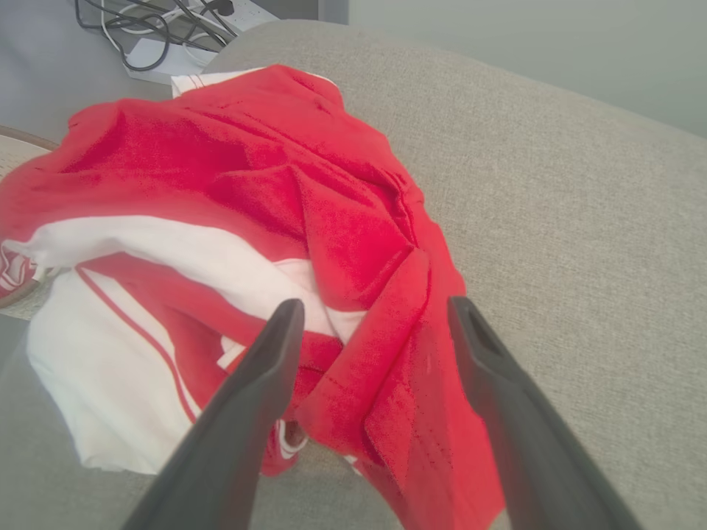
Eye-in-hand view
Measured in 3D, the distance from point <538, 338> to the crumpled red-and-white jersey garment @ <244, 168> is 188 mm.
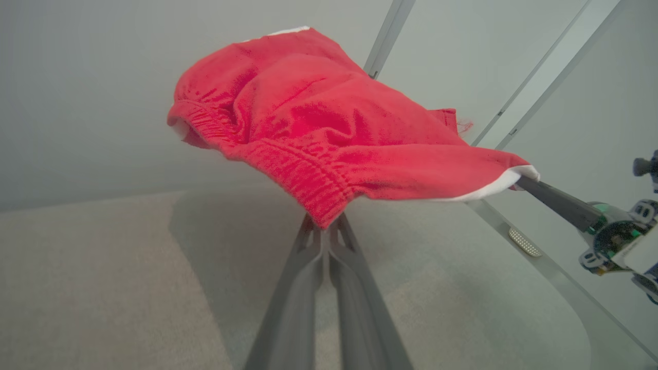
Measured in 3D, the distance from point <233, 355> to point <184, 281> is 100 mm.
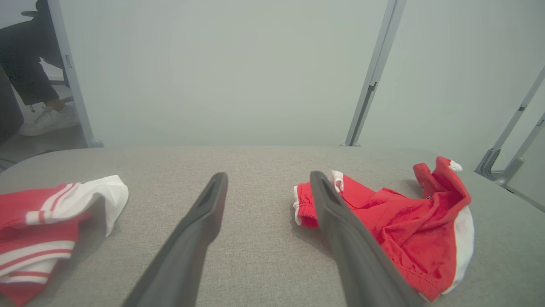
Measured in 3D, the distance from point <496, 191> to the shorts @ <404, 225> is 427 mm.
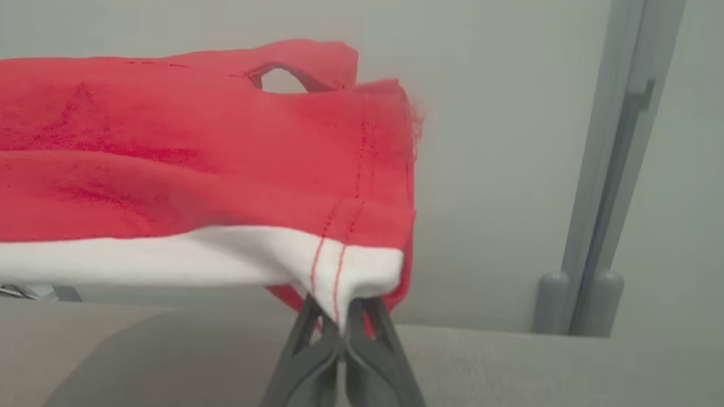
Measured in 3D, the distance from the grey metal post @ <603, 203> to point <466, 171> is 176 mm.
